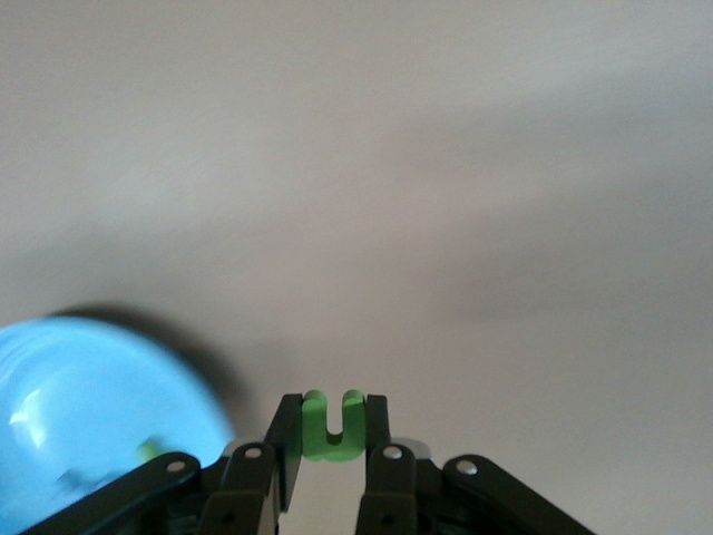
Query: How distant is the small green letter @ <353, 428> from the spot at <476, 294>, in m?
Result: 0.140
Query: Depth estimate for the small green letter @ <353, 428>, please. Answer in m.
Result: 0.149
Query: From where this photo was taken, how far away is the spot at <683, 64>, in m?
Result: 0.226
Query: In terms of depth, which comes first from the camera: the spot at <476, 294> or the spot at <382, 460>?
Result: spot at <382, 460>
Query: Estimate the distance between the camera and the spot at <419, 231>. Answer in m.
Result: 0.254
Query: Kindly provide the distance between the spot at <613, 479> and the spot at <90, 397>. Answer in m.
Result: 0.357
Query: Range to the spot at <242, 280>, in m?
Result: 0.266
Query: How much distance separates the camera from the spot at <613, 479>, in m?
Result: 0.292
